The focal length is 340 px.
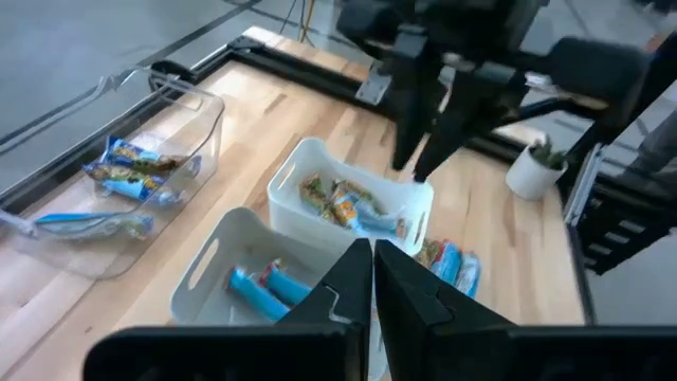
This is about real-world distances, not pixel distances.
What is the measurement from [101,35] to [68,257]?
251.1 cm

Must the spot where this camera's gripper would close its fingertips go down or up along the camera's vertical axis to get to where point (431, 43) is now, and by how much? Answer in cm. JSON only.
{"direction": "up", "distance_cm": 11.6}

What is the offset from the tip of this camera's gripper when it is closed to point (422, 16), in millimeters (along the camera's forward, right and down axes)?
(108, 42, -132)

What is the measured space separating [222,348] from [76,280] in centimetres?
43.5

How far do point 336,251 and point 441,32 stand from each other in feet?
0.86

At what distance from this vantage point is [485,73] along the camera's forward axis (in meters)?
0.20

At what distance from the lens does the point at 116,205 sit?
17.00 inches

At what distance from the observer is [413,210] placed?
0.48 m

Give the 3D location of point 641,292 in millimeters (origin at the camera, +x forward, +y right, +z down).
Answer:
(1677, 1486, 490)

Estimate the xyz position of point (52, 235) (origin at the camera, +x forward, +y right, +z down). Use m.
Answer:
(0.370, -0.316, 0.046)

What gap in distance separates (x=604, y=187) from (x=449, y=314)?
0.80 meters

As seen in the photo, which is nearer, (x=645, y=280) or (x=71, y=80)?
(x=645, y=280)

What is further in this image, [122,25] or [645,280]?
[122,25]

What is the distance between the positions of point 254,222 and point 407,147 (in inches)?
8.35

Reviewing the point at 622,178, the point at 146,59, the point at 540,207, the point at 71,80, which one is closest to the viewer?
the point at 540,207

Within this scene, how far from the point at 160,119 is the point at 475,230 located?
541 mm

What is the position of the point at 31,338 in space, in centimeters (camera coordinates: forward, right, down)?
(32.2, -29.4, 13.7)

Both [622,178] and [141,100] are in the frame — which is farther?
[622,178]

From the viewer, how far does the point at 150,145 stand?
1.691 ft

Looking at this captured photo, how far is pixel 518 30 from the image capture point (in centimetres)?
19.5

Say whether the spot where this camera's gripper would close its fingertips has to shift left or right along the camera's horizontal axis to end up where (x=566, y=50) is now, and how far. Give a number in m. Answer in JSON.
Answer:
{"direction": "right", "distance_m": 0.101}

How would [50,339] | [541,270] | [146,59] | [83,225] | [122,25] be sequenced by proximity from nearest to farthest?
[50,339] → [83,225] → [541,270] → [146,59] → [122,25]

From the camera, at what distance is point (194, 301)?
334mm

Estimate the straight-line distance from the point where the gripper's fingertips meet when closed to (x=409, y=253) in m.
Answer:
0.31

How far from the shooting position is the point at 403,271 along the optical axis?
0.264 feet

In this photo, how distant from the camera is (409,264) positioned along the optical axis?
0.279ft

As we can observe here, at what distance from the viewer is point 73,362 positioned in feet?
1.04
